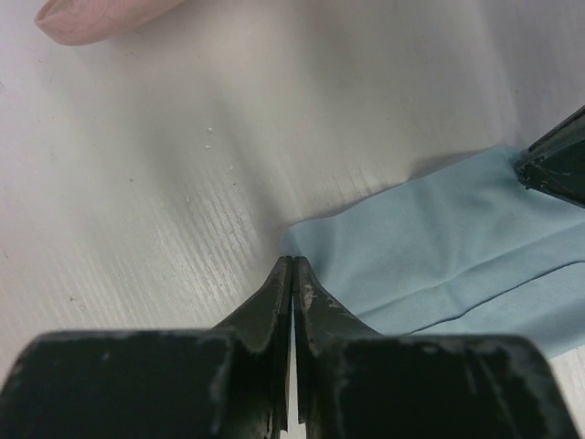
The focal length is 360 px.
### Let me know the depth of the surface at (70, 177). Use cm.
Around 14.3 cm.

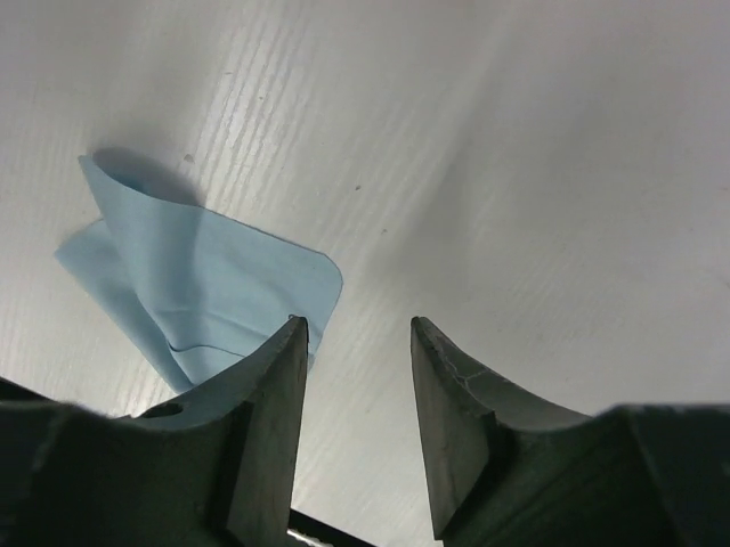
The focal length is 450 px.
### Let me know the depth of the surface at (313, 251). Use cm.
Around 18.8 cm.

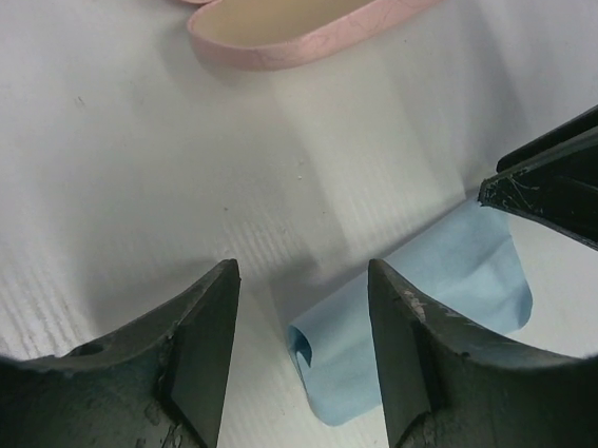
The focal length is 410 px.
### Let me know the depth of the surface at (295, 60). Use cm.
Around 12.5 cm.

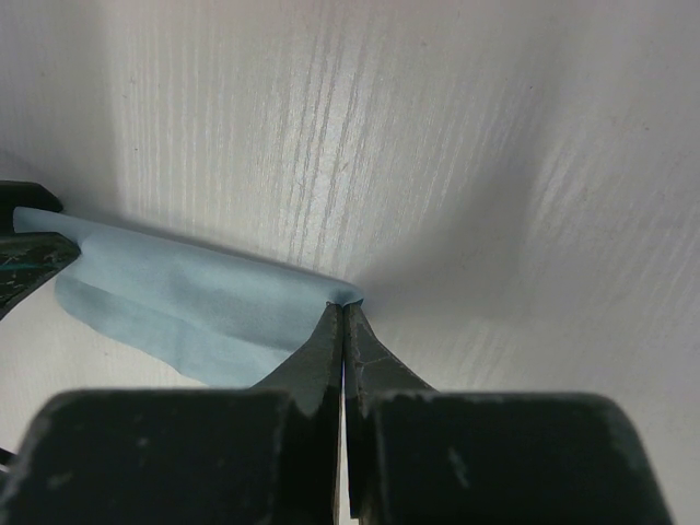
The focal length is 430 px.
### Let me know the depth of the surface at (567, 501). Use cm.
Around 3.0 cm.

